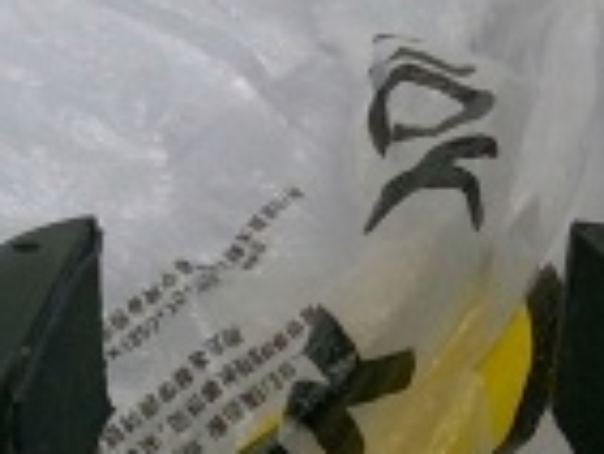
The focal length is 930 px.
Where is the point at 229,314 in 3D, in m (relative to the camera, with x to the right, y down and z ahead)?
(-0.013, 0.016, 0.164)

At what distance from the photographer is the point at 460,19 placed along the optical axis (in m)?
0.221

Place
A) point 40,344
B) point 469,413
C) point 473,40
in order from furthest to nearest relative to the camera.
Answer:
point 473,40 > point 469,413 > point 40,344

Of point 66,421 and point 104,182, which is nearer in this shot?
point 66,421

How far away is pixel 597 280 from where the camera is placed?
0.324 ft

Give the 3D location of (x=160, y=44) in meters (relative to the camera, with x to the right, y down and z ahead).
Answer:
(-0.031, -0.039, 0.201)

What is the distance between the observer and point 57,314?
0.281 feet

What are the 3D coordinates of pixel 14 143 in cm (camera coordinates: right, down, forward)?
(-5.5, -1.6, 17.6)

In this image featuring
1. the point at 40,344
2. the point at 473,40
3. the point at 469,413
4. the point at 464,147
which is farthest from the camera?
the point at 473,40

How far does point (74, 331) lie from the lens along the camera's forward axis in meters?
0.091

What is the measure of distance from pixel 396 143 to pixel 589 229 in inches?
2.41

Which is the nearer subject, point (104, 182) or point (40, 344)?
point (40, 344)

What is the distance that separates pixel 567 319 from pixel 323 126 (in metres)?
0.096

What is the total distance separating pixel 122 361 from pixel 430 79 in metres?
0.077

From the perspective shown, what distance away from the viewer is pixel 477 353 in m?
0.128

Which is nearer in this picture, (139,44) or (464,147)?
(464,147)

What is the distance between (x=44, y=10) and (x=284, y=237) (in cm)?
7.3

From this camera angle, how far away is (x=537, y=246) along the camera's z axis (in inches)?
5.96

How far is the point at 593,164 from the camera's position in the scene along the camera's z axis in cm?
18.2

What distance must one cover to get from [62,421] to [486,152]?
90 mm

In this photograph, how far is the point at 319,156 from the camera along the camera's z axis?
194 millimetres

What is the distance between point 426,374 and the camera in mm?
121

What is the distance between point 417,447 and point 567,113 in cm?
10.1
